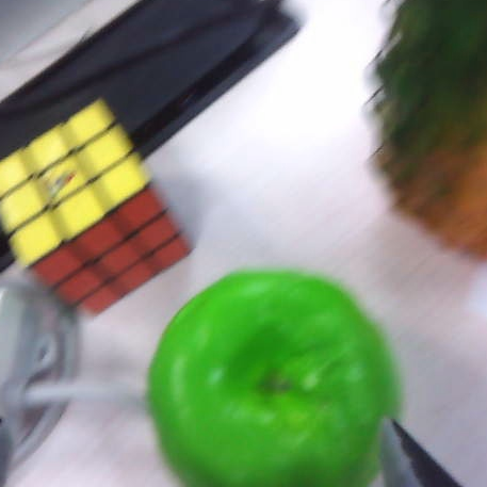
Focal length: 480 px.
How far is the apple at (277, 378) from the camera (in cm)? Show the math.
Real size ~ 7.1 cm
Endpoints: (149, 378), (396, 378)
Apparent size = 396 - 149 = 247 px
Distance from the camera = focal length * real size / apparent size = 480 * 7.1 / 247 = 13.8 cm
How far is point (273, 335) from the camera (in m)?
0.136
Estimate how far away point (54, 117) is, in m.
0.290
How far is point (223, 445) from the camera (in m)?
0.126
